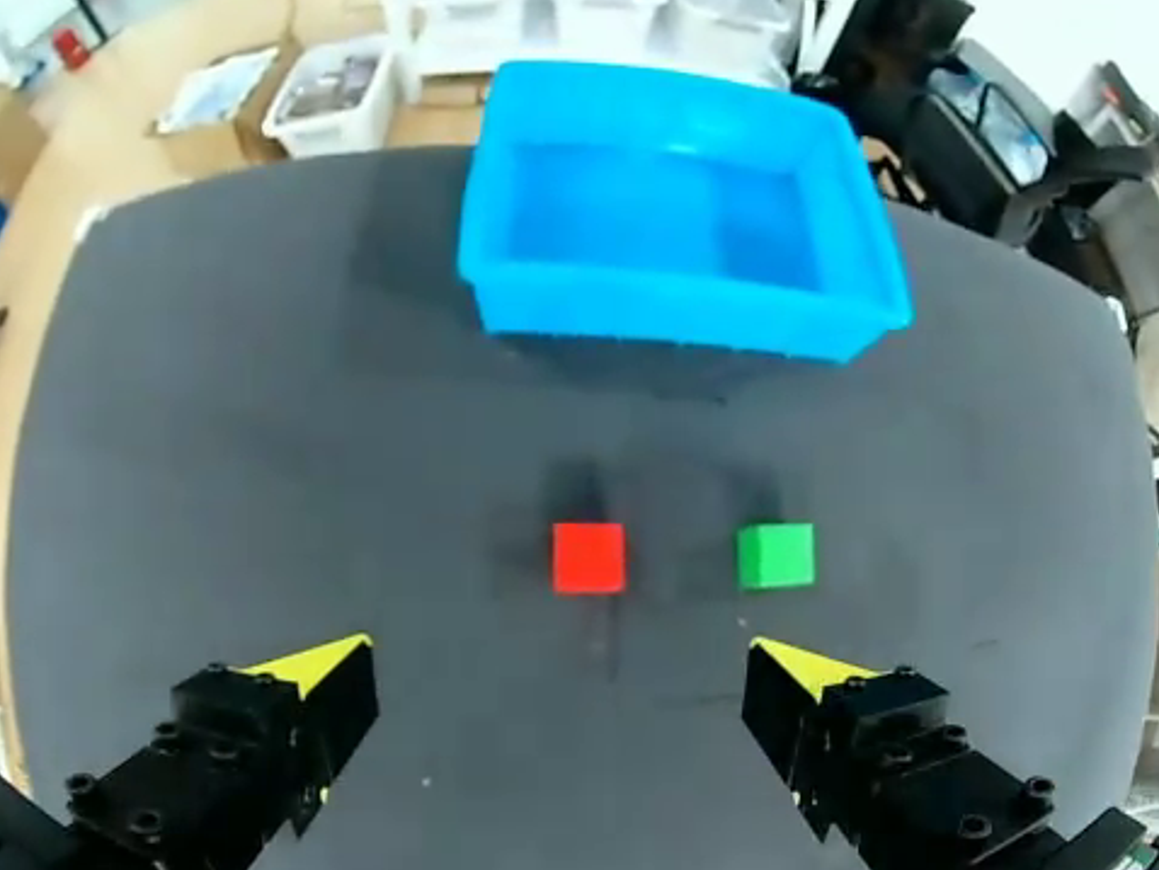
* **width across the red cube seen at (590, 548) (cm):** 3.1
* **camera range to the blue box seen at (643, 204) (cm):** 29.8
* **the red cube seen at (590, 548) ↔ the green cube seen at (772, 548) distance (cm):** 8.9
